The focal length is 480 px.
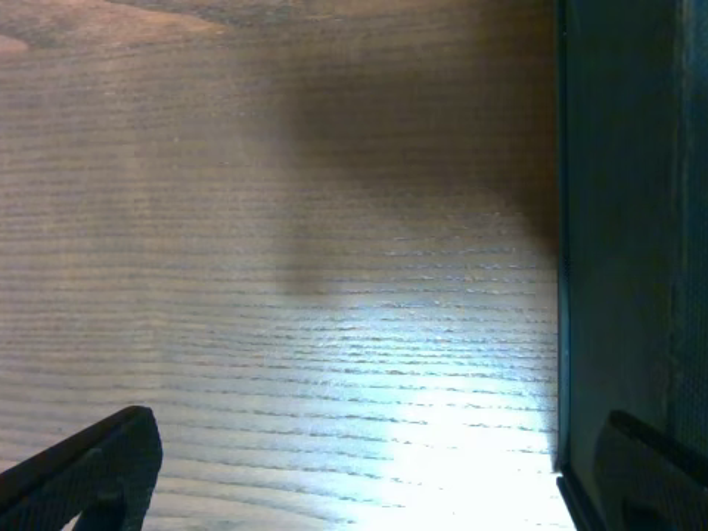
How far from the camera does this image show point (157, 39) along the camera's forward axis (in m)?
0.169

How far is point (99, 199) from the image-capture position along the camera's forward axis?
180 mm

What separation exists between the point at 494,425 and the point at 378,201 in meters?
0.089

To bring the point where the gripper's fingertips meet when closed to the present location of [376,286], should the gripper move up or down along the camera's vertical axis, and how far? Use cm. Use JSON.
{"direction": "up", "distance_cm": 2.6}

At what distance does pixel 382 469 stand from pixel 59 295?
140 millimetres

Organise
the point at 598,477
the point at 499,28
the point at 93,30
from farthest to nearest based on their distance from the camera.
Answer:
1. the point at 93,30
2. the point at 499,28
3. the point at 598,477

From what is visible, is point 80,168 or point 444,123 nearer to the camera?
point 444,123

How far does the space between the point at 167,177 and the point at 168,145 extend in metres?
0.011

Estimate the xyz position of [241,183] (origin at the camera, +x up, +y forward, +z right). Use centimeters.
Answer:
(2.9, 17.1, -4.0)

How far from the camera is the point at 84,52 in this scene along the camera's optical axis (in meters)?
0.173

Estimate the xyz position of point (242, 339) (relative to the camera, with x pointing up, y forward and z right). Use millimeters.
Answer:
(-28, 179, -41)

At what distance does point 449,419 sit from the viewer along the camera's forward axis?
17.0 centimetres

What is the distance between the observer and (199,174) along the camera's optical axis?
6.80 inches

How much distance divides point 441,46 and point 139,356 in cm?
15.7

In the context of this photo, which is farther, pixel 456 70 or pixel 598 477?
pixel 456 70

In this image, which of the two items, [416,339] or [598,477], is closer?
[598,477]

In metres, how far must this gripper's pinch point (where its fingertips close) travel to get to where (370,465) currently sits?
0.092

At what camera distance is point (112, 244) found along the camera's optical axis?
0.182 m

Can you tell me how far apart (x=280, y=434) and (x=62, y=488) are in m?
0.116

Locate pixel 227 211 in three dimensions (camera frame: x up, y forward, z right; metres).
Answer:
(0.019, 0.173, -0.045)

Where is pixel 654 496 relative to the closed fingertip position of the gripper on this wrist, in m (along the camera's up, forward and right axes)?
(-0.003, -0.022, 0.045)

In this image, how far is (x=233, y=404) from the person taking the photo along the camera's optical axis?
0.600 ft

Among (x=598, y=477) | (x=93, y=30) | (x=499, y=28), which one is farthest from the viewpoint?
(x=93, y=30)

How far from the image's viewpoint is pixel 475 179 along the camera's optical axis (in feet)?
0.518

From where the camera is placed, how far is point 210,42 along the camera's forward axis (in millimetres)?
166

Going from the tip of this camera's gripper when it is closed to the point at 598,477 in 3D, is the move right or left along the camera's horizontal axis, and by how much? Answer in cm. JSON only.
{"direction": "right", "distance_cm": 4.6}

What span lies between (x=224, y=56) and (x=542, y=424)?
0.169 metres
